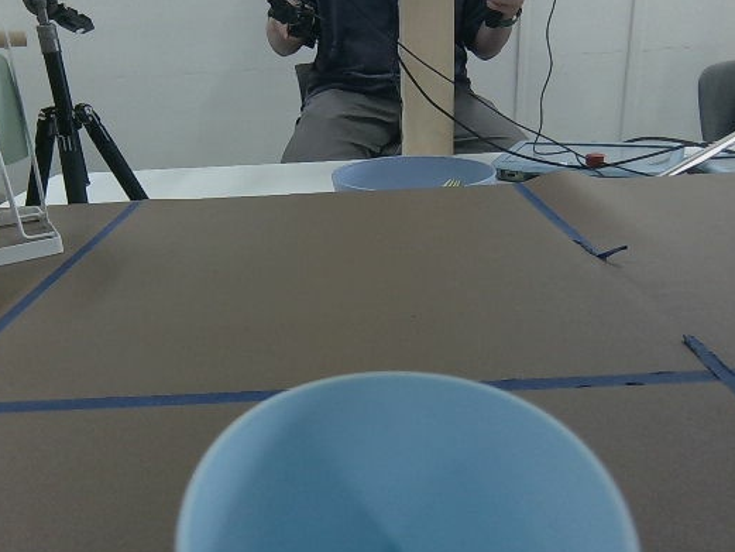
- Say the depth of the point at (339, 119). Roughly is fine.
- Around 149 cm
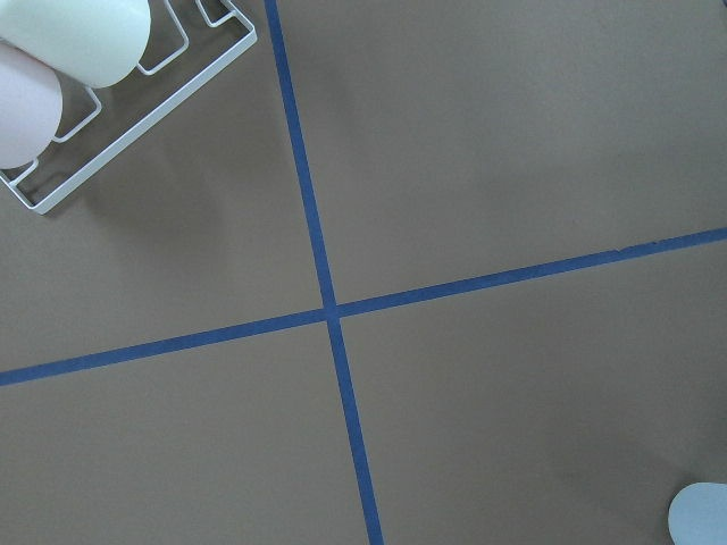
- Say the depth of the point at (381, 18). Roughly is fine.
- Around 45 cm
